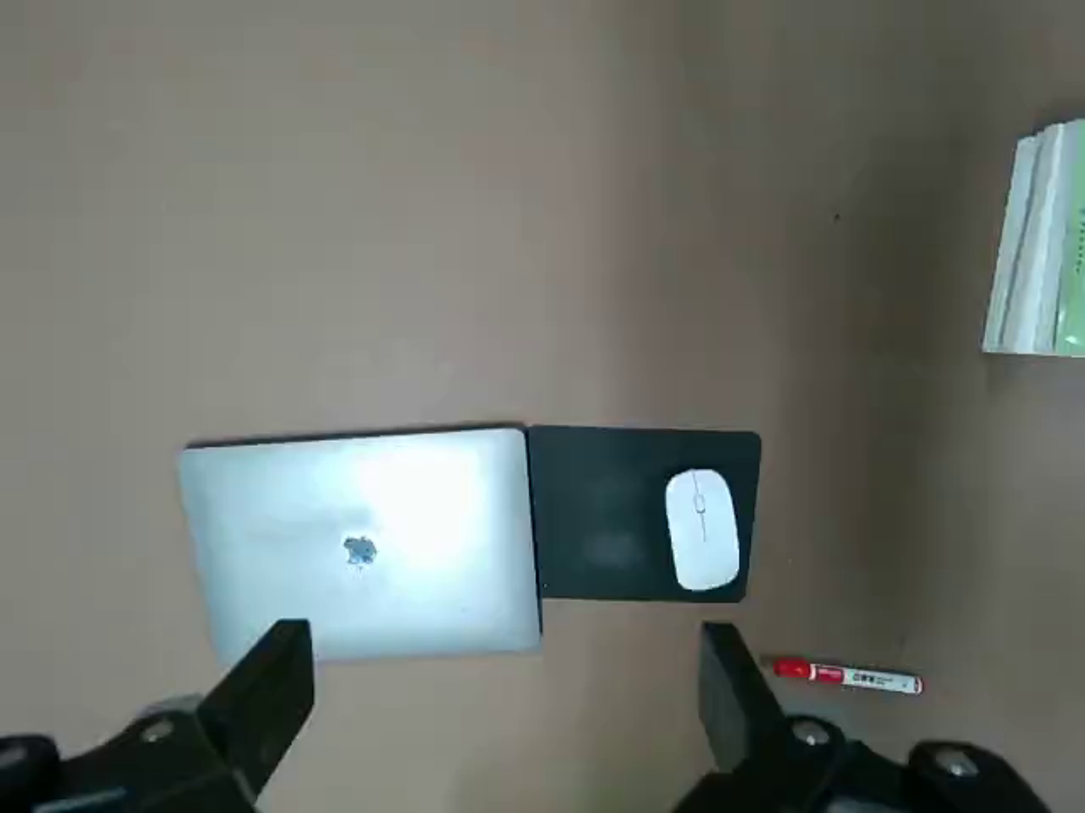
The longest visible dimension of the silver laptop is 11.9 inches.
